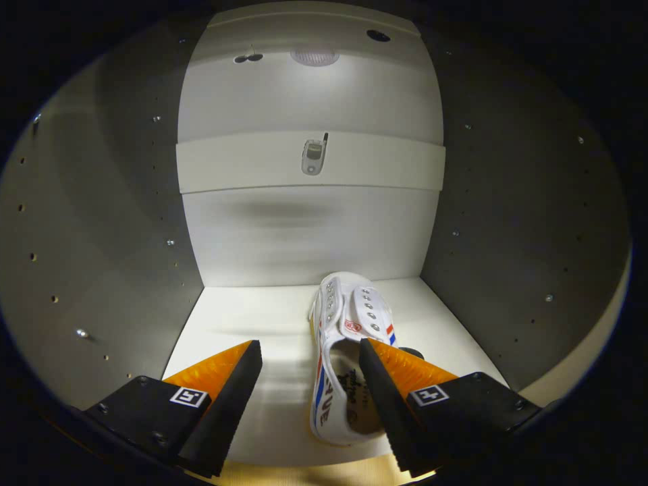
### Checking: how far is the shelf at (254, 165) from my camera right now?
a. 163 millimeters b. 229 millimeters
b

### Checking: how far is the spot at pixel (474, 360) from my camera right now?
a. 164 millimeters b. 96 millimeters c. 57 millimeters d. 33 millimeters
a

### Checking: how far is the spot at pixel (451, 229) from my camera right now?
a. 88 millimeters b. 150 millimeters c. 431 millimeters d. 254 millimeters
d

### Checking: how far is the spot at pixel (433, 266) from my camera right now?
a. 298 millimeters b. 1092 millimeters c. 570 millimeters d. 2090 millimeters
a

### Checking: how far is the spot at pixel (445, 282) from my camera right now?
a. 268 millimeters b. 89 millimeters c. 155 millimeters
a

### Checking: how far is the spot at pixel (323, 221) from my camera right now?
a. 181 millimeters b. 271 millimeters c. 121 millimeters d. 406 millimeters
b

